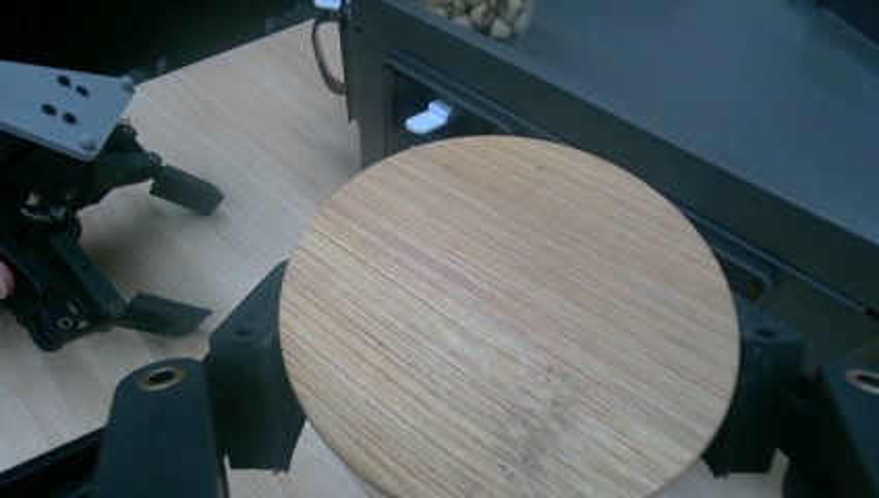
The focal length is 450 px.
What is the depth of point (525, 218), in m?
0.08
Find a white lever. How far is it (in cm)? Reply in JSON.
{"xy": [432, 119], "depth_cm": 18.9}
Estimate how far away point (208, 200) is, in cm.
28.4
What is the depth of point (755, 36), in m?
0.23
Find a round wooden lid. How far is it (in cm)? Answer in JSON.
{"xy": [511, 328], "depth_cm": 6.6}
